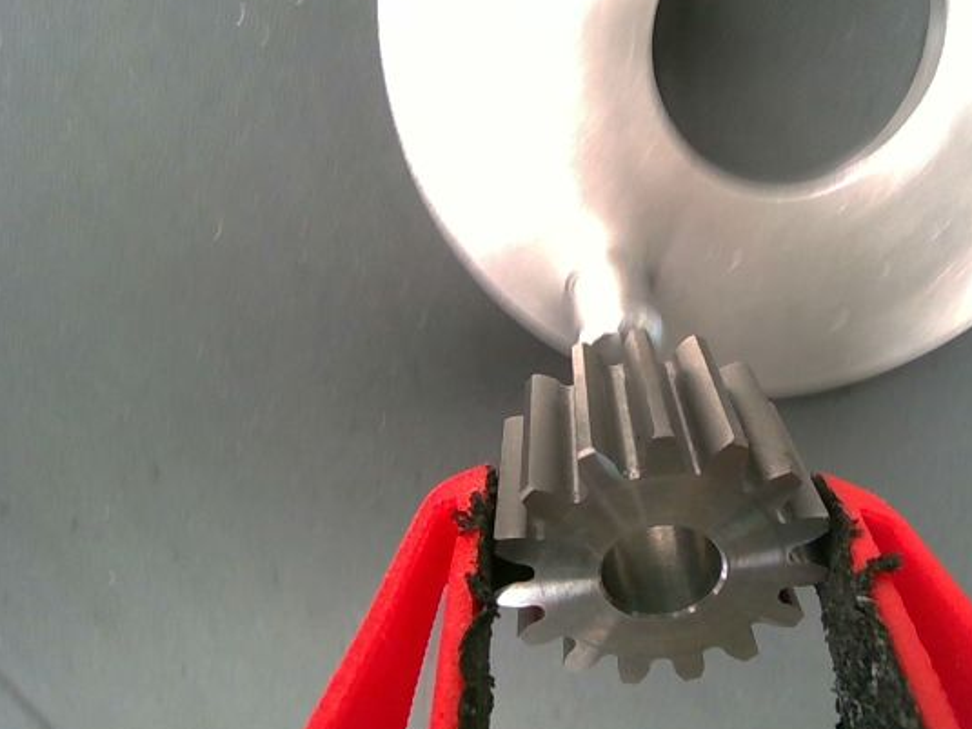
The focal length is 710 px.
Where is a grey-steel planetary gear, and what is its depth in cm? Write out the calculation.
Position in the image: (660, 509)
Endpoints: (498, 506), (822, 506)
Size in pixels = 822 - 498 = 324 px
Physical size ~ 3.9 cm
Distance = focal length * physical size / size in pixels = 710 * 3.9 / 324 = 8.5 cm
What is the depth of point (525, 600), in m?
0.087
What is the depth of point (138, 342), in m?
0.138
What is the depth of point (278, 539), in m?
0.163
